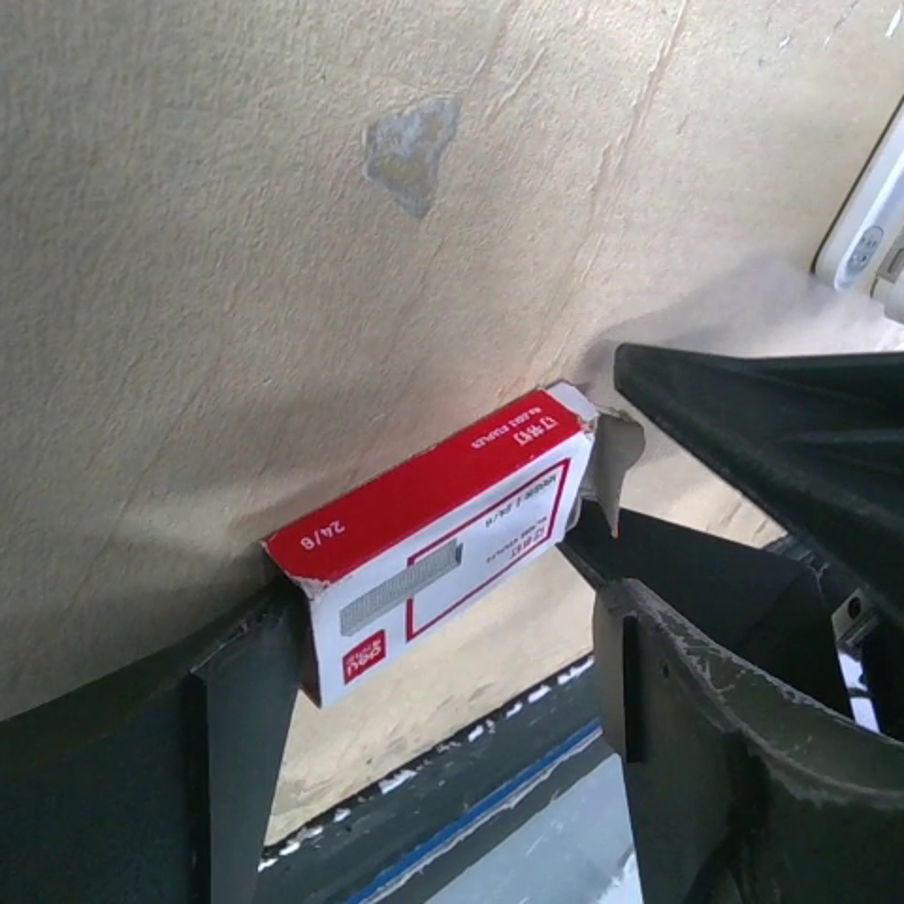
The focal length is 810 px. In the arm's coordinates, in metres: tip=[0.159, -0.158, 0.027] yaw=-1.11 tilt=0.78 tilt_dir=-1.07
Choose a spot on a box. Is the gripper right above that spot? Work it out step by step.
Box: at (413, 545)
Where the gripper would land: (429, 571)
Gap right in the image ≈ -0.003 m
Gap up in the image ≈ 0.010 m
Image right, in the arm's axes = (cos(yaw), sin(yaw)) = (cos(-1.11), sin(-1.11)) = (0.445, -0.896)
Image up, in the arm's axes = (-sin(yaw), cos(yaw)) = (0.896, 0.445)
Move = gap right * image right + gap up * image up = -0.003 * (0.445, -0.896) + 0.010 * (0.896, 0.445) = (0.008, 0.007) m
Goal = tip + move = (0.159, -0.158) + (0.008, 0.007) = (0.167, -0.151) m
Length of the move = sqrt(0.008^2 + 0.007^2) = 0.011 m
Lined up (within 0.02 m)? 0.011 < 0.02, so yes
